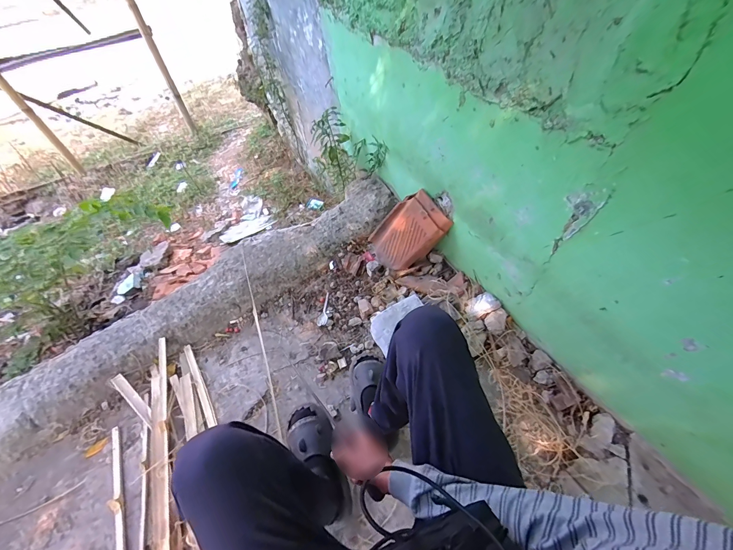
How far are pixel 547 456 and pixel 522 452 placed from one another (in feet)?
0.213

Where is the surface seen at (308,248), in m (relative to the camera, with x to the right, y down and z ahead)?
(-0.242, -0.110, 1.361)

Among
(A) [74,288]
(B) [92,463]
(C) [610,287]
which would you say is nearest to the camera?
(C) [610,287]

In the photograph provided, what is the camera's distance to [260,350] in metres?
1.171

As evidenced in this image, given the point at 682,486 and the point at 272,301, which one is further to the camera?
the point at 272,301

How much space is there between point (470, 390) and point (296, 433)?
498mm

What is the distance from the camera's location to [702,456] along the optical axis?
0.713 m

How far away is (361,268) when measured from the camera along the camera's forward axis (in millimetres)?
1331

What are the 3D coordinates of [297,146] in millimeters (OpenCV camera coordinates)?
(-528, -990, 2516)

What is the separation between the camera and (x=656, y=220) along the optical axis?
1.920 feet

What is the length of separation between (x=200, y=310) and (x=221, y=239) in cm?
103.7

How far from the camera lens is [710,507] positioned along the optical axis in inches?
29.94

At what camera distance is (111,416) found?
3.485 feet

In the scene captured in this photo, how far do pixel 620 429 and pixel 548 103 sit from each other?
862 mm

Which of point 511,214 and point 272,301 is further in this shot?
point 272,301

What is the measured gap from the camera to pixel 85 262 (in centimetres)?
211.9

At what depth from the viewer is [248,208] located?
239.5 centimetres

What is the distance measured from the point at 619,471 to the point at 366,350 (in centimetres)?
74.9

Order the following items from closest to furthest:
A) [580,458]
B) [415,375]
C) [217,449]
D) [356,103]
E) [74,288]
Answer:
[217,449], [415,375], [580,458], [356,103], [74,288]

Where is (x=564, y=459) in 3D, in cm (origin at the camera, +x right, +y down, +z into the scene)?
(52.3, 48.7, 86.4)

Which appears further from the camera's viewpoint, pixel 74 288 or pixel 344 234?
pixel 74 288

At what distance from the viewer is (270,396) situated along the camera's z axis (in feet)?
3.489

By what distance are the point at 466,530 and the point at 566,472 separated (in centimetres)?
65.9
